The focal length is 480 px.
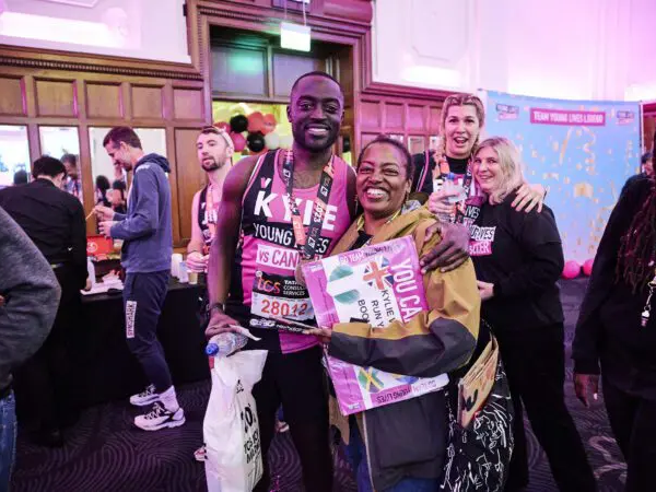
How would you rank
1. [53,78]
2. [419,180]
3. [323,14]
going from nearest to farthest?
[419,180], [53,78], [323,14]

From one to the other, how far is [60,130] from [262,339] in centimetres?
413

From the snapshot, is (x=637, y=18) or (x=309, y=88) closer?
(x=309, y=88)

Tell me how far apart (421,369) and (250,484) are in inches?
28.6

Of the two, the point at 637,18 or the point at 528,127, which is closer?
the point at 528,127

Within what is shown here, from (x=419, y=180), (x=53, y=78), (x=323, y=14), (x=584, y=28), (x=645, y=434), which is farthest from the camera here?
(x=584, y=28)

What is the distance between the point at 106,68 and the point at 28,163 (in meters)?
1.18

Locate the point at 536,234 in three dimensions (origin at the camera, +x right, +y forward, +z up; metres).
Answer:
(0.85, 1.95, 0.05)

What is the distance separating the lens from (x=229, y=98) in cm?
584

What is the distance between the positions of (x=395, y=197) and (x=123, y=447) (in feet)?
7.68

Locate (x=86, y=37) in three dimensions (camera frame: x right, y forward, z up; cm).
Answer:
(-234, 466, 202)

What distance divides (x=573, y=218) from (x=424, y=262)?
6.58m

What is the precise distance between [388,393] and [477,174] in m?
1.19

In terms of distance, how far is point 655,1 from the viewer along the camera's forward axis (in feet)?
25.7

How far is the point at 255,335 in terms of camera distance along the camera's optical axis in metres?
1.63

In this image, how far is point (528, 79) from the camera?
7.84m

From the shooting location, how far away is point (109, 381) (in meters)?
3.36

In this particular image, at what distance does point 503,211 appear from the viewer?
2.01m

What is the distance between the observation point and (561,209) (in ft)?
22.4

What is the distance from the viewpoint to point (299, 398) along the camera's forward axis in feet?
5.27

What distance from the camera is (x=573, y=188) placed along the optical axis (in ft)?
22.5

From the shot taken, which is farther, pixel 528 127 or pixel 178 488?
pixel 528 127

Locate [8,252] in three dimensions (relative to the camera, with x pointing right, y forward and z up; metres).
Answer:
(-0.69, 1.04, -0.01)
